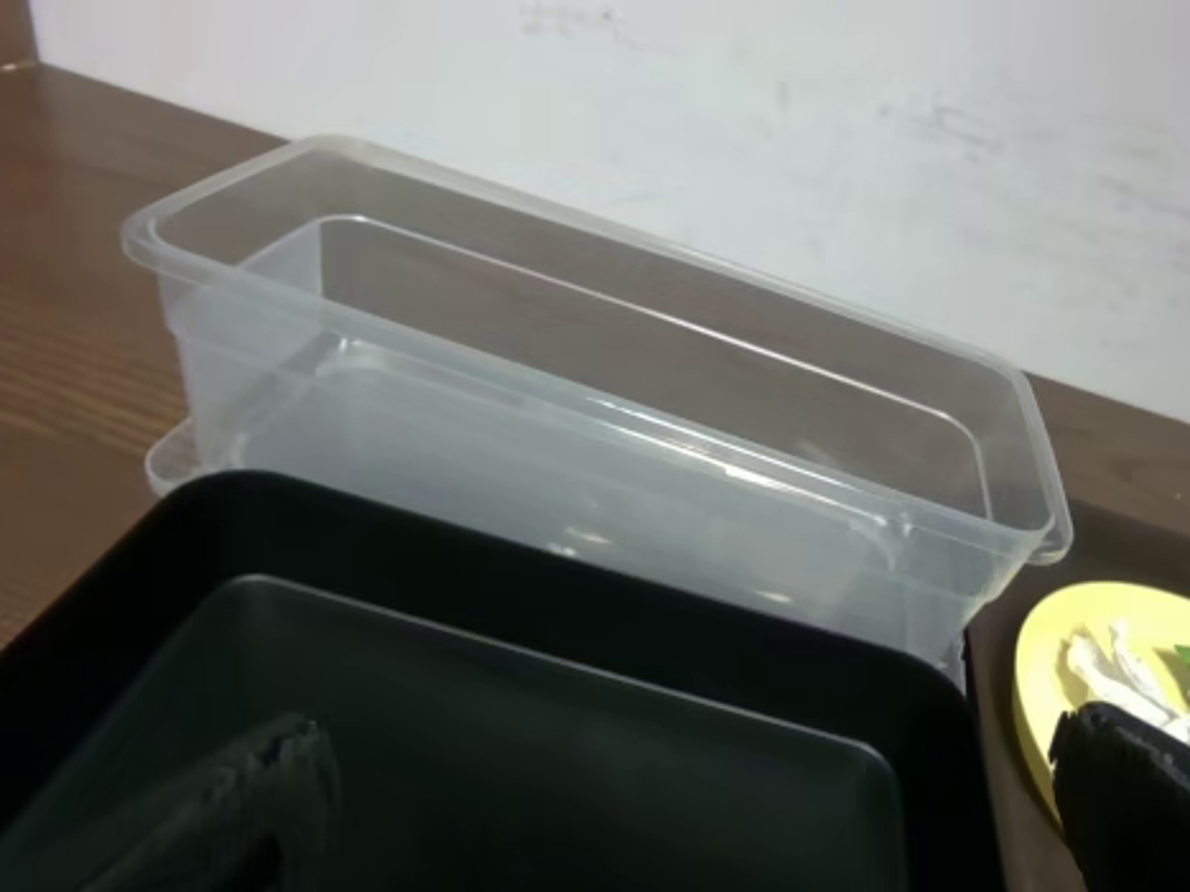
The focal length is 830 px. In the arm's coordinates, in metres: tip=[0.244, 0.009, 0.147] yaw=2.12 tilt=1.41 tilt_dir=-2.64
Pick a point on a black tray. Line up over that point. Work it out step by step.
Black tray: pixel (505, 740)
Spot straight below the gripper: below the picture
Offset right in the picture ≈ -0.015 m
Offset up in the picture ≈ 0.102 m
Picture right, in the arm's axes = (cos(yaw), sin(yaw)) = (cos(2.12), sin(2.12)) = (-0.522, 0.853)
Picture up, in the arm's axes = (-sin(yaw), cos(yaw)) = (-0.853, -0.522)
Move = offset right × picture right + offset up × picture up = -0.015 × (-0.522, 0.853) + 0.102 × (-0.853, -0.522) = (-0.079, -0.066) m
Goal = tip + move = (0.244, 0.009) + (-0.079, -0.066) = (0.165, -0.057) m
Length of the move = √((-0.079)² + (-0.066)²) = 0.103 m
Lined up to begin with (within 0.02 m)? 0.103 ≥ 0.02, so no
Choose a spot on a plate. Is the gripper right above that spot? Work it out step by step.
Plate: pixel (1181, 628)
Spot straight below the gripper: below the picture
Offset right in the picture ≈ 0.277 m
Offset up in the picture ≈ 0.208 m
Picture right, in the arm's axes = (cos(yaw), sin(yaw)) = (cos(2.12), sin(2.12)) = (-0.522, 0.853)
Picture up, in the arm's axes = (-sin(yaw), cos(yaw)) = (-0.853, -0.522)
Move = offset right × picture right + offset up × picture up = 0.277 × (-0.522, 0.853) + 0.208 × (-0.853, -0.522) = (-0.322, 0.128) m
Goal = tip + move = (0.244, 0.009) + (-0.322, 0.128) = (-0.078, 0.137) m
Length of the move = √((-0.322)² + 0.128²) = 0.347 m
Lined up (within 0.02 m)? 0.347 ≥ 0.02, so no
